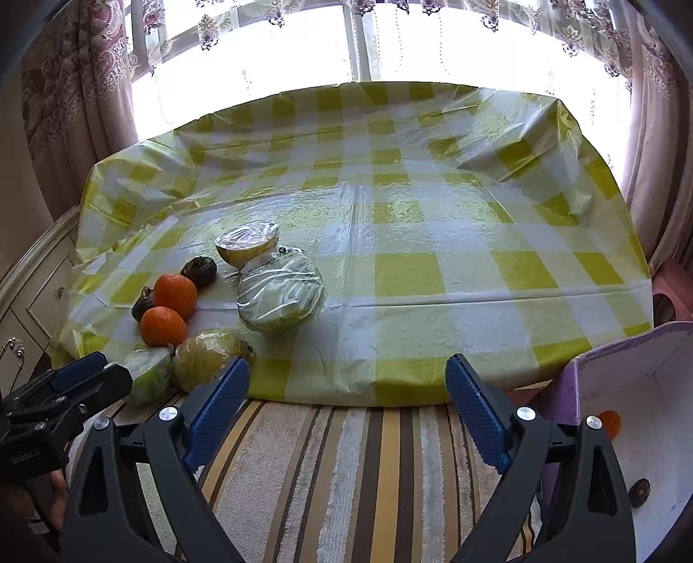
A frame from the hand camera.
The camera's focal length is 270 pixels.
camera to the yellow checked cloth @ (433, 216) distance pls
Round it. About 0.29 m.
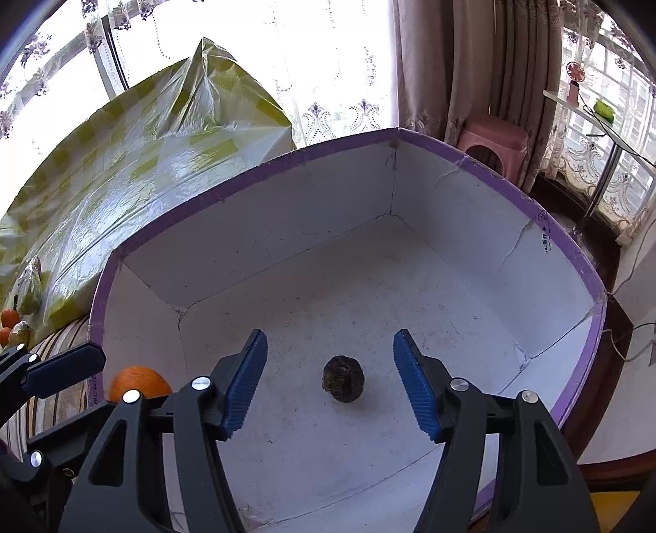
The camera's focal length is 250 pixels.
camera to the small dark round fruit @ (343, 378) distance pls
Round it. About 0.15 m.
